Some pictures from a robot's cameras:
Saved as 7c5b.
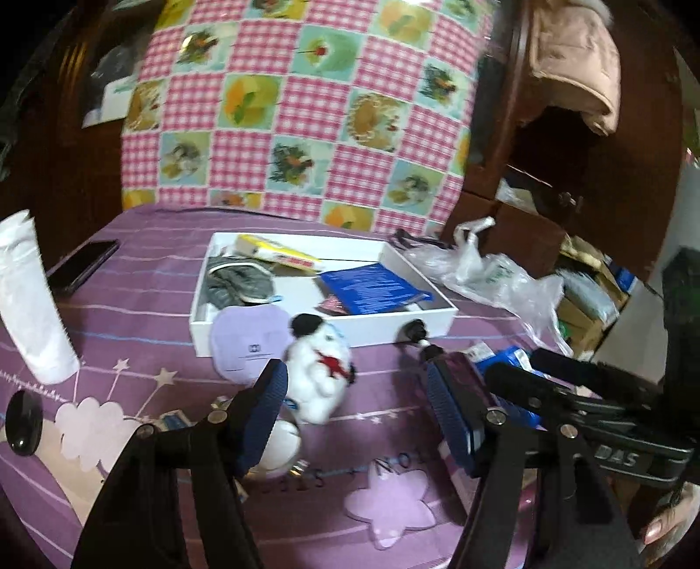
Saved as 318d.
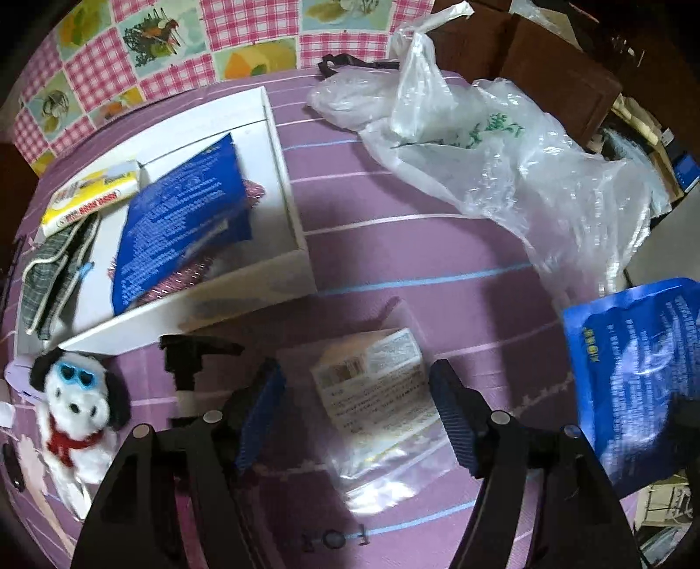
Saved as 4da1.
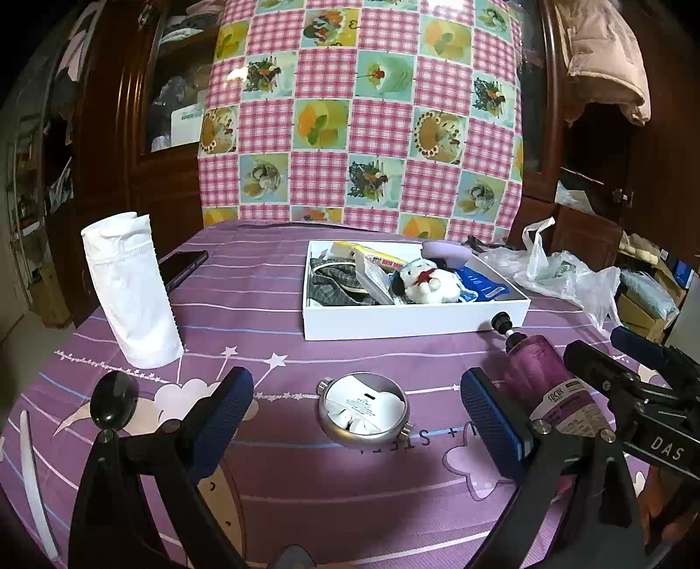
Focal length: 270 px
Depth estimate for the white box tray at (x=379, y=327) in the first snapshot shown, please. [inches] 9.9 inches
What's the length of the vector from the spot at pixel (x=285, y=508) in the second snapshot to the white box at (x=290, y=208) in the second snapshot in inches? 5.6 inches
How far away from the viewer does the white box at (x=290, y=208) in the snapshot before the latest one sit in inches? 4.4 inches
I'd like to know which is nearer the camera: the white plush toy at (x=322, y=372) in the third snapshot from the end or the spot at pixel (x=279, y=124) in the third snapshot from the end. the white plush toy at (x=322, y=372) in the third snapshot from the end
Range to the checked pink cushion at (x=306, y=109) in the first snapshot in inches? 16.0 inches
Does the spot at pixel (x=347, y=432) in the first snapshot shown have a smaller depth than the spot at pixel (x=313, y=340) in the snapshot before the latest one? no
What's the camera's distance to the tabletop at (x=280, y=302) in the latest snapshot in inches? 12.5 inches
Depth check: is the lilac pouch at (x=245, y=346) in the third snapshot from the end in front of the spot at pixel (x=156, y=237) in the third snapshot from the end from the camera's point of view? yes
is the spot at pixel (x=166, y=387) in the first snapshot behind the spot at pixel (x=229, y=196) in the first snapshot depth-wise no
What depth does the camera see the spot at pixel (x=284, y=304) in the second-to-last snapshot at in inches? 5.4 inches
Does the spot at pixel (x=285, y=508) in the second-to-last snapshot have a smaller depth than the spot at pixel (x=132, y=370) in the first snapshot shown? yes
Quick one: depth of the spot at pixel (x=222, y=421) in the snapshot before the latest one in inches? 2.8 inches
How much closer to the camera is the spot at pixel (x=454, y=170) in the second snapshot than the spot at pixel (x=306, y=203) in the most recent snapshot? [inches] 17.5 inches
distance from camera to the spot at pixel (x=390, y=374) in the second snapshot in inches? 4.5 inches
